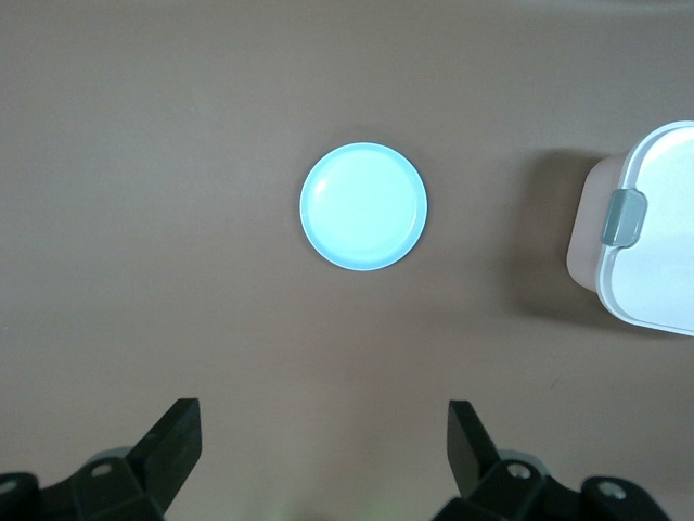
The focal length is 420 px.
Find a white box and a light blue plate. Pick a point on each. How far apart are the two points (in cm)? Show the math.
White box: at (662, 272), depth ≈ 48.5 cm
Light blue plate: at (363, 207), depth ≈ 62.6 cm
Difference across the image ≈ 35.6 cm
Depth difference = 62.6 - 48.5 = 14.1 cm
Straight-line distance = √(difference across the image² + depth difference²) = √(35.6² + 14.1²) = 38.3 cm
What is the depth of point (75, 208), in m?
0.640
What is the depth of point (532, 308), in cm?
65.0
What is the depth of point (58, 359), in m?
0.673
